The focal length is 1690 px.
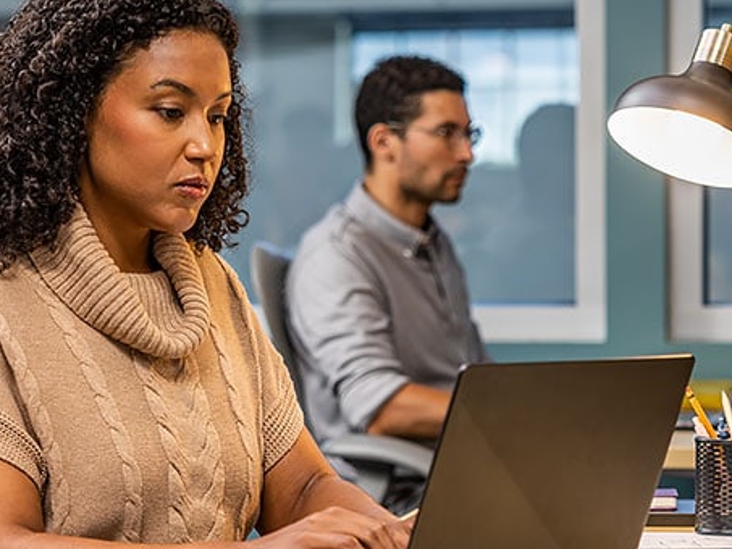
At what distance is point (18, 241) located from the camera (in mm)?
1679

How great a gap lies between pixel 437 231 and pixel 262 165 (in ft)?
2.59

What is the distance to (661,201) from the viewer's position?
12.6 ft

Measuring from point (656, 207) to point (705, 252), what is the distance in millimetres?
210

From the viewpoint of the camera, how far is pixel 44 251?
1698mm

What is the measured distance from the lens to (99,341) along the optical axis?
167cm

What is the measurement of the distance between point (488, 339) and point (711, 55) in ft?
8.05

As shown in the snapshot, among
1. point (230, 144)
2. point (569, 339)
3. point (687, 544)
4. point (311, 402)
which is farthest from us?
point (569, 339)

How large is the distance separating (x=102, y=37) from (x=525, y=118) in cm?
247

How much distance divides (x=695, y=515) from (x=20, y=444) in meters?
0.69

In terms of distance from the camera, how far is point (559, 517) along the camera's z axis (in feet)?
4.28

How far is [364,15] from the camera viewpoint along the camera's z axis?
4.16 metres

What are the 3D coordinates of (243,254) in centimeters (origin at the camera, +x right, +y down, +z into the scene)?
(-31, -5, 424)

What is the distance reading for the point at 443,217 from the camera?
4114mm

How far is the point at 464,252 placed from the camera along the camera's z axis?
411 centimetres

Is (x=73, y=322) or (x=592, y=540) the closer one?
(x=592, y=540)

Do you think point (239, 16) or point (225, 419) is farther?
point (239, 16)

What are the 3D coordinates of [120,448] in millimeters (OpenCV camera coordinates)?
(-237, 168, 1636)

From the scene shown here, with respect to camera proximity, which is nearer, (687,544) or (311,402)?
(687,544)

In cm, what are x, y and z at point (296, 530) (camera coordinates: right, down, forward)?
(-6, 21, 138)

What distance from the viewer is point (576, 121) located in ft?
13.2

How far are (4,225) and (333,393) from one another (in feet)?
5.25

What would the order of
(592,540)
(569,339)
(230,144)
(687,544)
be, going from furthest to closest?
(569,339) → (230,144) → (687,544) → (592,540)
